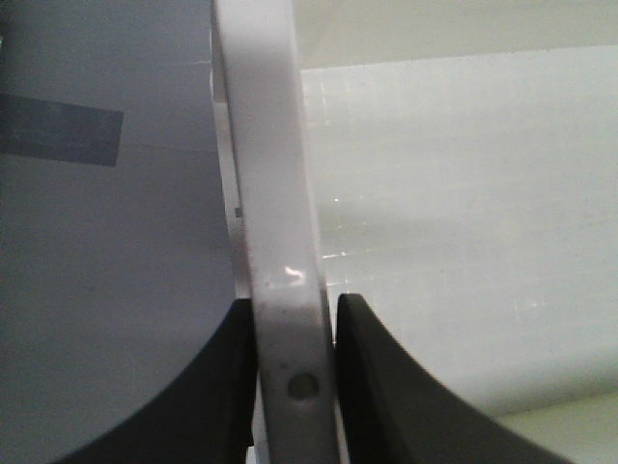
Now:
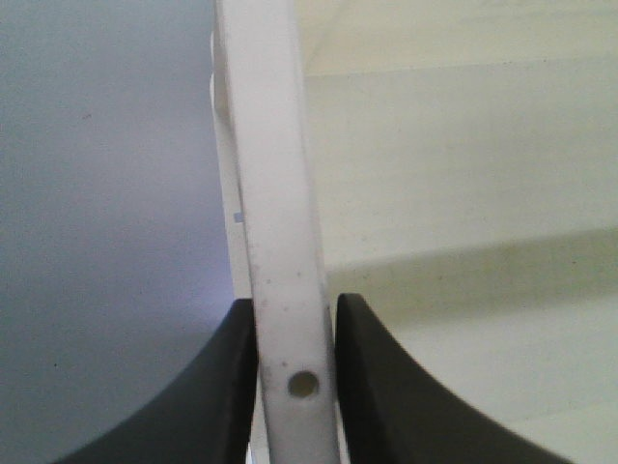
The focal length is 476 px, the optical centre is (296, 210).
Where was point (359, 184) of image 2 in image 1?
[359, 174]
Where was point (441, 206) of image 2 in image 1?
[442, 196]
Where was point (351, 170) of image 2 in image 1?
[351, 160]
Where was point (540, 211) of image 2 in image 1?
[541, 199]
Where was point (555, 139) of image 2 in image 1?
[558, 127]
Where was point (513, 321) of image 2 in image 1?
[513, 310]
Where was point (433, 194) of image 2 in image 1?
[433, 184]
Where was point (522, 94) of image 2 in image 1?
[525, 80]
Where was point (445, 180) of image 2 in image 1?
[446, 169]
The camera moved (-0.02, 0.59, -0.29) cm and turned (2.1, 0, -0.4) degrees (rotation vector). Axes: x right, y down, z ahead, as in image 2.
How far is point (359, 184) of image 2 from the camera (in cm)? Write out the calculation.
Same point in image 1: (359, 174)
Lens distortion: small
Without the rotation = (359, 174) rotated by (-2.1, 0, 0.4) degrees = (359, 192)
Shift in y = 192 - 184 = 8 px, too small to triangulate
Estimated depth: about 32.4 cm
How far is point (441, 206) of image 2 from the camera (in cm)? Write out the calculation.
Same point in image 1: (442, 196)
Lens distortion: small
Without the rotation = (442, 196) rotated by (-2.1, 0, 0.4) degrees = (442, 214)
Shift in y = 214 - 206 = 8 px, too small to triangulate
Estimated depth: about 33.3 cm
